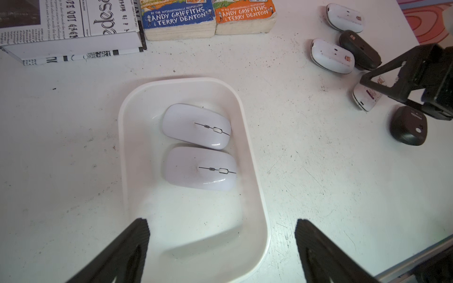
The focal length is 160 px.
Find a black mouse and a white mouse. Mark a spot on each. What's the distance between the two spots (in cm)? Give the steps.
Black mouse: at (409, 123), depth ≈ 33.6 cm
White mouse: at (331, 56), depth ≈ 34.3 cm
Offset across the image ≈ 21.2 cm
Depth offset = 34.3 - 33.6 = 0.7 cm
Straight-line distance = √(offset across the image² + depth offset²) = √(21.2² + 0.7²) = 21.2 cm
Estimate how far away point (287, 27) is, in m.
0.372
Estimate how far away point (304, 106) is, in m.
0.330
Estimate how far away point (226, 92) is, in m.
0.241
